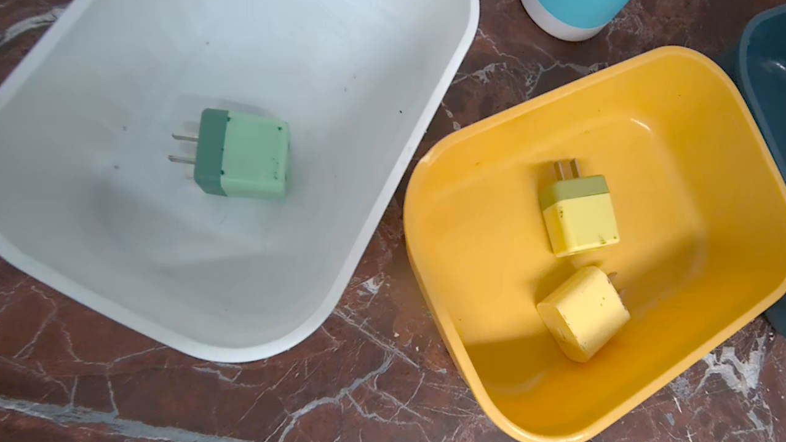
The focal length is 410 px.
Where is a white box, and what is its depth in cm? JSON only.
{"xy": [55, 212], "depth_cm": 19.9}
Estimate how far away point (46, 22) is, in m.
0.239
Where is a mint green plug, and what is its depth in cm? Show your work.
Pixel: (243, 153)
Opposite edges: (234, 197), (248, 113)
Apparent size = sqrt((248 - 234)^2 + (197 - 113)^2) = 85 px
Real size: about 4.4 cm
Distance = focal length * real size / apparent size = 410 * 4.4 / 85 = 21.2 cm
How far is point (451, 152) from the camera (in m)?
0.224
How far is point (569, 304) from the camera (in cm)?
25.8
